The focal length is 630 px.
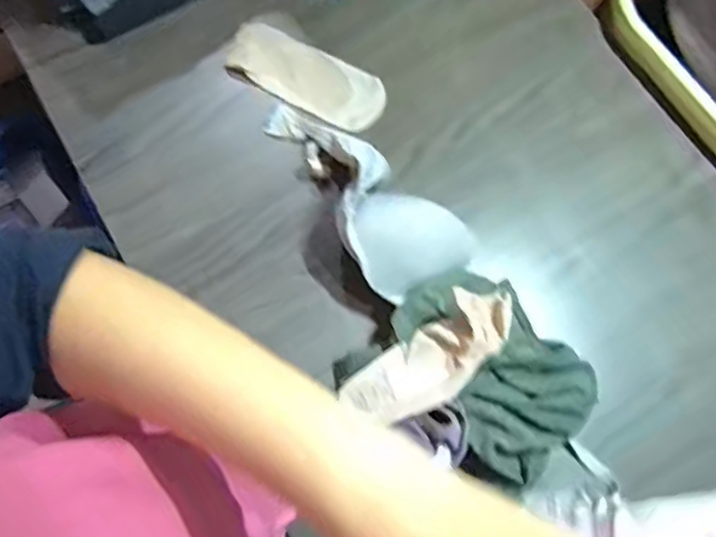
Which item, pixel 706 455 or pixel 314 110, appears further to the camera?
pixel 314 110

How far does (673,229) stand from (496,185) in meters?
0.186

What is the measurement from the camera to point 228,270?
2.108ft

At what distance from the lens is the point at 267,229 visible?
65.8 cm

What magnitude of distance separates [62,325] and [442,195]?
474 mm

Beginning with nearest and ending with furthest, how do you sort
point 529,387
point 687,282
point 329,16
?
point 529,387
point 687,282
point 329,16

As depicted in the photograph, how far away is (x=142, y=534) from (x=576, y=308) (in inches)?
20.12

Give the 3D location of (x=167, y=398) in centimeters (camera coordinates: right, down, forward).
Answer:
(-8.5, 5.8, 27.5)

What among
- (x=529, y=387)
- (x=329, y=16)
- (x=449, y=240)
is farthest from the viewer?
(x=329, y=16)

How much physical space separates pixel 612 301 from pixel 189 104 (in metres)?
0.496

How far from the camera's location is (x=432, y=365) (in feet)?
1.792

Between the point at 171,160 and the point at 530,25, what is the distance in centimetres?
43.8

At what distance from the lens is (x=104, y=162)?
0.668 meters

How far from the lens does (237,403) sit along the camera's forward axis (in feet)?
0.911

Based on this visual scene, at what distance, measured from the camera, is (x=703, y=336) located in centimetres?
65.6

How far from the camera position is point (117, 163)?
2.193 ft

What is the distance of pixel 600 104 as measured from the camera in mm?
711

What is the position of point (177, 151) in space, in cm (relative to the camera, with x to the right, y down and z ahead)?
(-19.8, -12.8, 67.5)

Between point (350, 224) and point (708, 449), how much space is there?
1.291 ft

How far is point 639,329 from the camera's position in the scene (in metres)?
0.657

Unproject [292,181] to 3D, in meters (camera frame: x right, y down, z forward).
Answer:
(-0.071, -0.094, 0.674)

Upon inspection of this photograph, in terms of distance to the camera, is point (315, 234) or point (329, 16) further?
point (329, 16)
